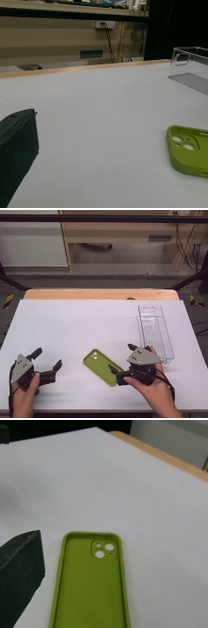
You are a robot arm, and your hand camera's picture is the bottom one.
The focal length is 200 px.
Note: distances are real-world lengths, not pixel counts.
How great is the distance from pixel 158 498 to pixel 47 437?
13.61 inches

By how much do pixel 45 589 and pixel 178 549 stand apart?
180 millimetres

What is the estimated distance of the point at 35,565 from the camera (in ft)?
0.281

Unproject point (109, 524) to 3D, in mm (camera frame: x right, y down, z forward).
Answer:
(9, 0, 300)

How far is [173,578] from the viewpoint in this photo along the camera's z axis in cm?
23.7

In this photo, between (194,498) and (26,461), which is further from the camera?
(26,461)

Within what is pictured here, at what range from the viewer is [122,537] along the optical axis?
0.925 feet

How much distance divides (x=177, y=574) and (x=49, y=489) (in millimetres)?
252

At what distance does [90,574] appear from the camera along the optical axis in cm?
23.2

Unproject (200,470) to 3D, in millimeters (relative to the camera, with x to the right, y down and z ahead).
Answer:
(258, -143, 512)

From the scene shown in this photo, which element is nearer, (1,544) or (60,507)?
(1,544)

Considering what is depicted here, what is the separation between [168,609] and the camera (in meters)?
0.208

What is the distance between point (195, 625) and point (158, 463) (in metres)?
0.377

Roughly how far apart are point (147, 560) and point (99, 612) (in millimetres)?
93

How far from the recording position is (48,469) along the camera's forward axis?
0.405 m

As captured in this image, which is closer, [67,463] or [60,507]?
[60,507]

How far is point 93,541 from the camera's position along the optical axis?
0.889ft

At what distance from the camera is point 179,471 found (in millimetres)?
453

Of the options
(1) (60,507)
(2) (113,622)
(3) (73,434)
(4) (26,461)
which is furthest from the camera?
(3) (73,434)

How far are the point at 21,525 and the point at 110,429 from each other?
142.4 cm

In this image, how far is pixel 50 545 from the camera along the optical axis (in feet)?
0.862

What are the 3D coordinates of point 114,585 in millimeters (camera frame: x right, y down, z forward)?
(12, 70, 223)

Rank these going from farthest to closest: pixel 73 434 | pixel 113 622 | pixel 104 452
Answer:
pixel 73 434
pixel 104 452
pixel 113 622
